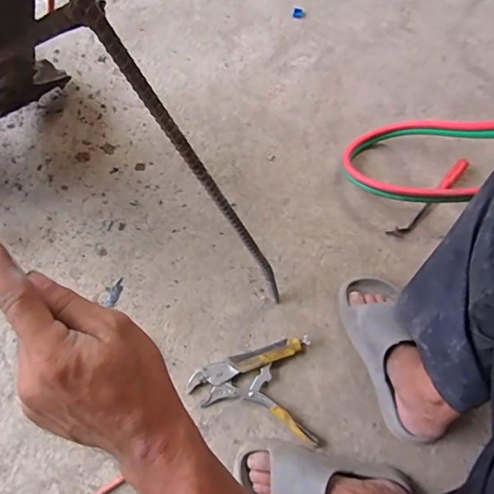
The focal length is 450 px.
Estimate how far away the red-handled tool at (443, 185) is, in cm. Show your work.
Edge pixels: (392, 236), (468, 162)
Physical size across the view ~ 20.5 cm
Size in the image = sqrt((468 - 392)**2 + (236 - 162)**2) = 106 px
Depth = focal length * physical size / size in the image = 450 * 20.5 / 106 = 87.0 cm
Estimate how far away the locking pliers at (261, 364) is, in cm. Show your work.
Edge pixels: (189, 379), (319, 444)
Physical size across the view ~ 24.2 cm
Size in the image = sqrt((319 - 189)**2 + (444 - 379)**2) = 145 px
Depth = focal length * physical size / size in the image = 450 * 24.2 / 145 = 75.1 cm
